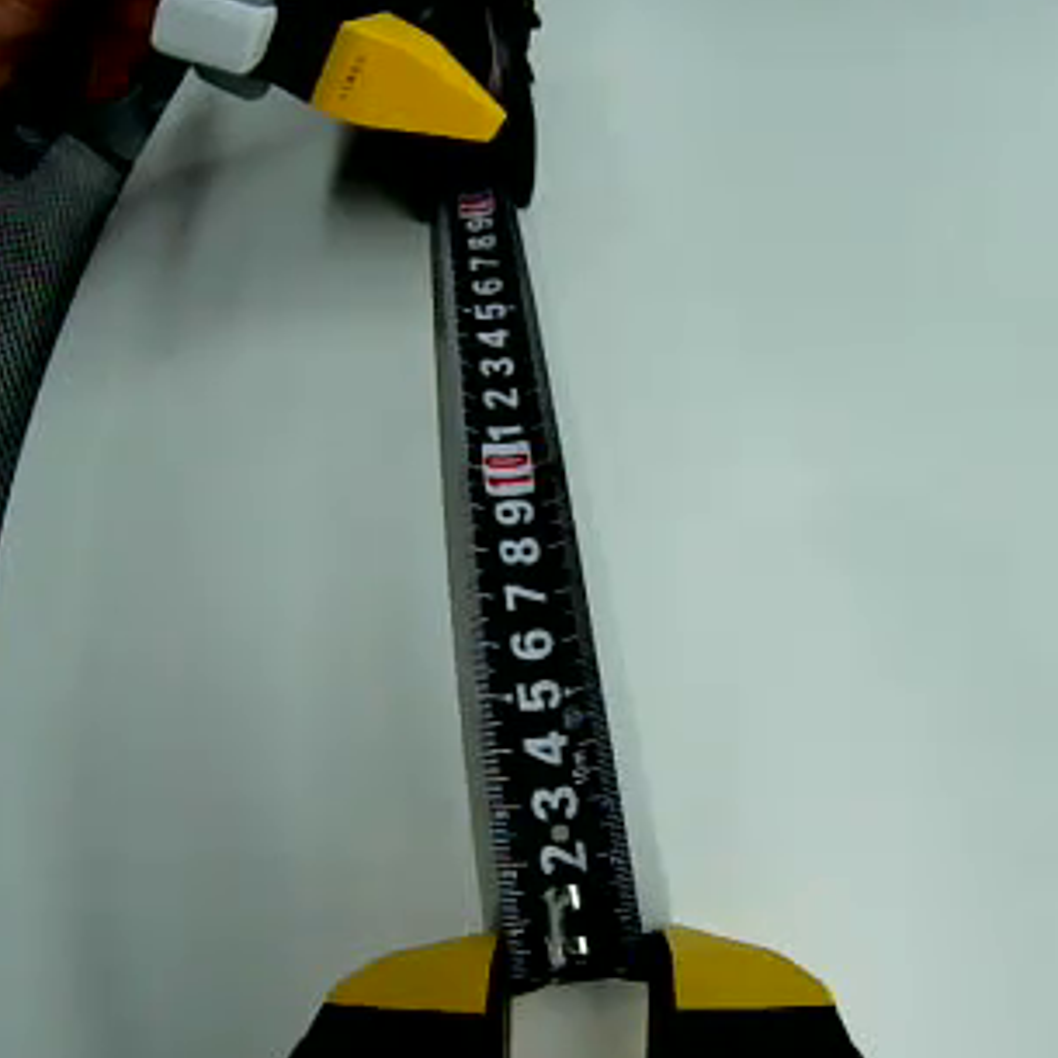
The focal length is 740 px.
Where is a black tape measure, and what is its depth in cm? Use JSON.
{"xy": [539, 726], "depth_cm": 12.2}
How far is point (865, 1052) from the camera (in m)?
0.115
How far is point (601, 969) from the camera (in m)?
0.103
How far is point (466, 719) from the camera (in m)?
0.145
